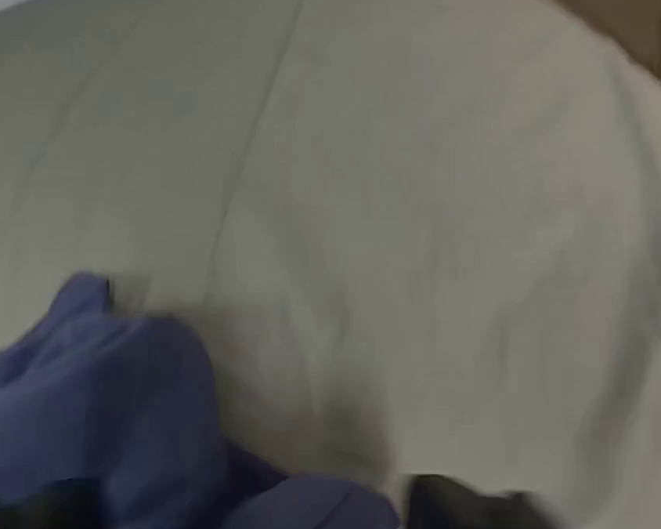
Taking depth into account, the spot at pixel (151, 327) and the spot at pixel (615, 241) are 0.239m apart.
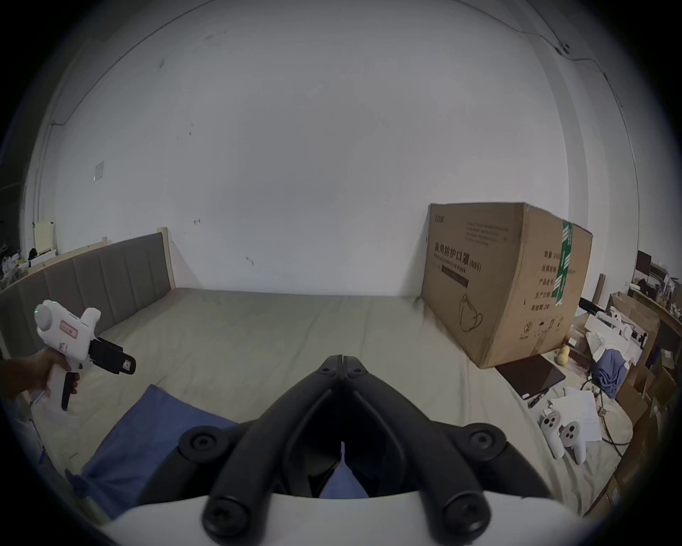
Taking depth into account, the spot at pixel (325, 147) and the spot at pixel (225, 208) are 0.599m apart.
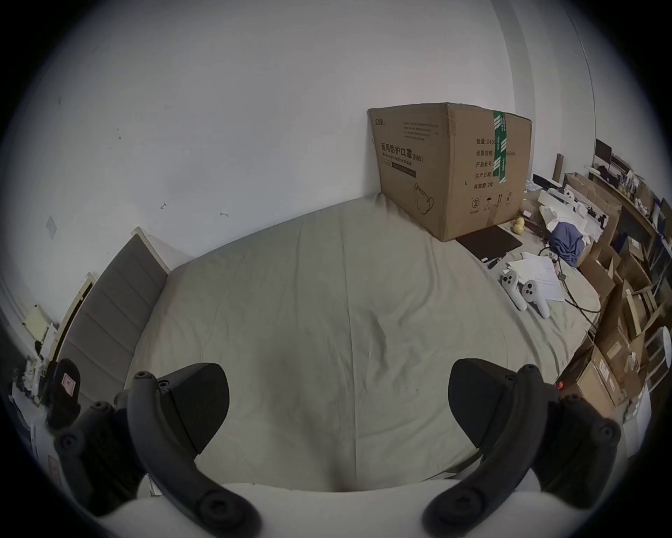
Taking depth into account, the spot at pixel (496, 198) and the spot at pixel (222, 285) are 1.209m apart.
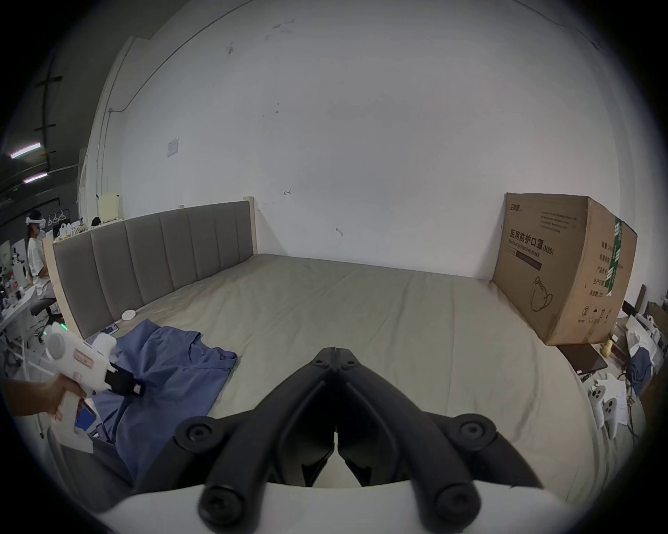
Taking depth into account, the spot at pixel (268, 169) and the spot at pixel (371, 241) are 0.784m apart.
